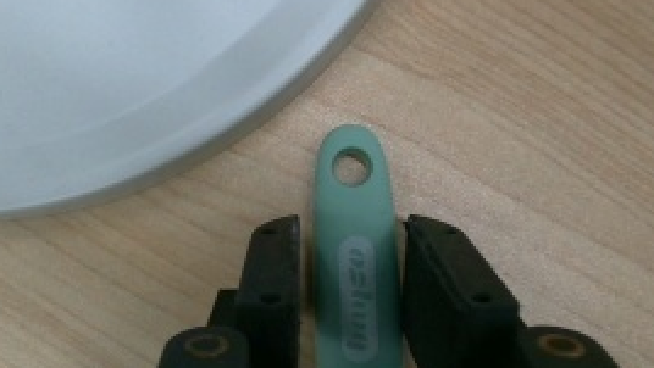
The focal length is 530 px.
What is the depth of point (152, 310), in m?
0.113
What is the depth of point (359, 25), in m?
0.109
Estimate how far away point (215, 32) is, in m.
0.103
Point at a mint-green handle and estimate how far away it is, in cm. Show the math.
Pixel: (355, 218)
Edge pixels: (319, 323), (397, 320)
Size in pixels = sqrt((397 - 319)^2 + (323 - 320)^2) = 78 px
True size ≈ 1.3 cm
Distance = focal length * true size / size in pixels = 530 * 1.3 / 78 = 8.8 cm
